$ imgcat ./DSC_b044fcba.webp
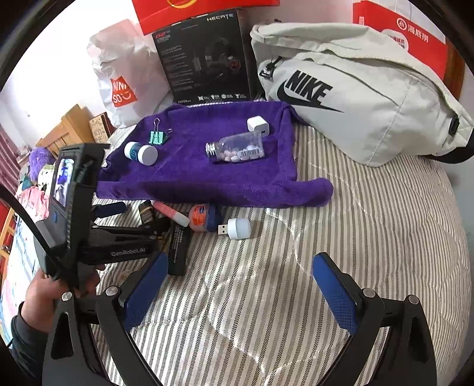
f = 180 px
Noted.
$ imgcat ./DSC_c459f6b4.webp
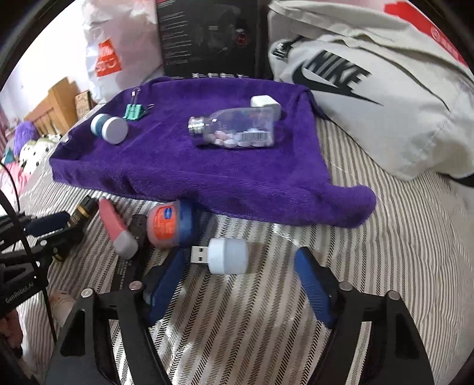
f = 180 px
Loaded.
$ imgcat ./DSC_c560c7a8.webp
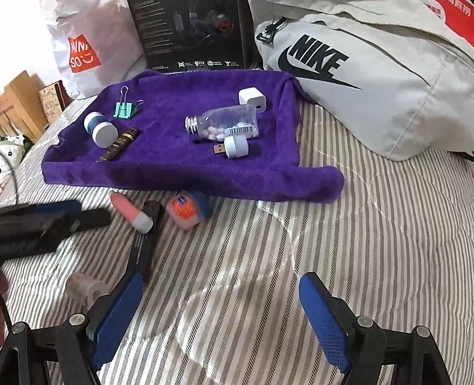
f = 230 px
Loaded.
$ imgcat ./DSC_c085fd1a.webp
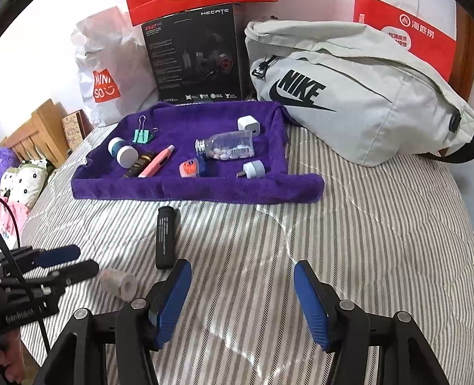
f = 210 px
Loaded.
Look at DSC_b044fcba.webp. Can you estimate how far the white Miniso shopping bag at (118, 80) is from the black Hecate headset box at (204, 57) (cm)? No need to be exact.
Around 21 centimetres.
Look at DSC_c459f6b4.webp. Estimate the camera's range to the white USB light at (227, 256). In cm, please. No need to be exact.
Around 10 centimetres.
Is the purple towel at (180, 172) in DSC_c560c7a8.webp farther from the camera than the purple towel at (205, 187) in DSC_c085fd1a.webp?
No.
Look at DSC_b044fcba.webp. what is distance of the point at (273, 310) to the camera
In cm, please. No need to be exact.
Around 15 centimetres.
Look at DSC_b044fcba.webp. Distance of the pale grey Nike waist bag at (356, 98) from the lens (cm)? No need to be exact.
Around 17 centimetres.
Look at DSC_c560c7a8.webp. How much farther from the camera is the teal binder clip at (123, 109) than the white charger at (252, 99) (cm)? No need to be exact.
Around 5 centimetres.
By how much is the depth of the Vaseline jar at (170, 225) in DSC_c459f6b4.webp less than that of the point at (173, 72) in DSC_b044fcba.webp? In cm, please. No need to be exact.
23 centimetres.
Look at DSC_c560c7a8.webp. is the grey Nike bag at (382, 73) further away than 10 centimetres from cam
Yes.
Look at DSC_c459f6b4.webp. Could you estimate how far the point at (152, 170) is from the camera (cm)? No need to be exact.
Around 12 centimetres.
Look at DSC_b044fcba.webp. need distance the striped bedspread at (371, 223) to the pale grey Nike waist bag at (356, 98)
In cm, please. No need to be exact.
Around 16 centimetres.
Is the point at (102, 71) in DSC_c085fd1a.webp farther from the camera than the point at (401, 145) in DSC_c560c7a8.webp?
Yes.
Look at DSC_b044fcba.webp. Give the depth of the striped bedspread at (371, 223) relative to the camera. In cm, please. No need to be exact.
Around 18 centimetres.
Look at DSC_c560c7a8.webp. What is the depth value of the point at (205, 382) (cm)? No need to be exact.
Around 12 centimetres.
